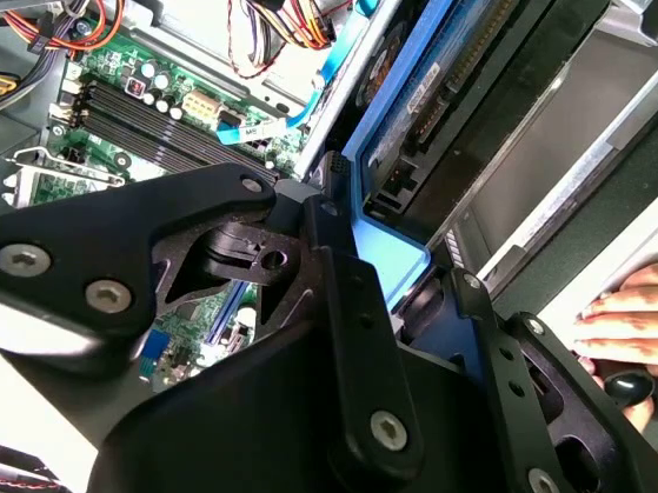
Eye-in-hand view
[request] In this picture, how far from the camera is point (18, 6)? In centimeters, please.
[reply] 21.5 centimeters
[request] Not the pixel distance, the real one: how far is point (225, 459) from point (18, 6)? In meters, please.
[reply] 0.246 meters
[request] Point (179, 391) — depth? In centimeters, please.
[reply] 6.5 centimeters
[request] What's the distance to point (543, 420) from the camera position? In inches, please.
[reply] 3.3 inches
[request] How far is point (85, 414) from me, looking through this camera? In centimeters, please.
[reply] 6.3 centimeters
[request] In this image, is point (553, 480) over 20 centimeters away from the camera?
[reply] no
